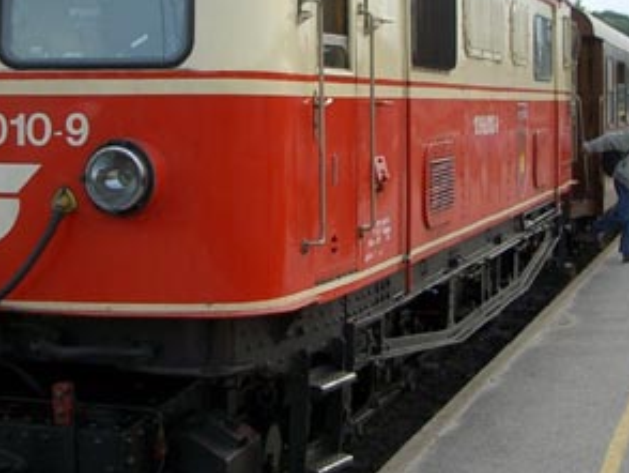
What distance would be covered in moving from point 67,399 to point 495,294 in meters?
5.84

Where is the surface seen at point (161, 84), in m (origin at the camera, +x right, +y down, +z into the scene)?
(-0.61, -0.60, 4.72)

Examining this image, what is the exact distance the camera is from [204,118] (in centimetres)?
472

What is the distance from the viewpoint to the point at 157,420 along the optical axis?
4961 mm

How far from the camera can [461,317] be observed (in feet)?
29.6

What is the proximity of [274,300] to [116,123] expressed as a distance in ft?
3.14

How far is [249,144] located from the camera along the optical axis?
4769 millimetres

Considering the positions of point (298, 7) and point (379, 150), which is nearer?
point (298, 7)

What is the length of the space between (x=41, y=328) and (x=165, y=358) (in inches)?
22.1

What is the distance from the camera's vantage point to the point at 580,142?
1509cm

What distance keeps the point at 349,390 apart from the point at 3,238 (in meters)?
2.18

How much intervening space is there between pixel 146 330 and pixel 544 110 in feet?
24.1

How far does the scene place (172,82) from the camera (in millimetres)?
4716

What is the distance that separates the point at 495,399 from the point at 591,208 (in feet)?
28.3

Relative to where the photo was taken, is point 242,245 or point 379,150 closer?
point 242,245

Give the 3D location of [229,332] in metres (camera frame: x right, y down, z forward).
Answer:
(-0.34, 0.39, 4.90)

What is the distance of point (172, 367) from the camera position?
4.88 meters

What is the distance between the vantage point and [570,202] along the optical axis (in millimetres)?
14323

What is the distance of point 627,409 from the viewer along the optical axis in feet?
25.1

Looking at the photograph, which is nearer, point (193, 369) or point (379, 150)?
point (193, 369)

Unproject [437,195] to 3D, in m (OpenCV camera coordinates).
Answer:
(0.74, -0.25, 7.30)
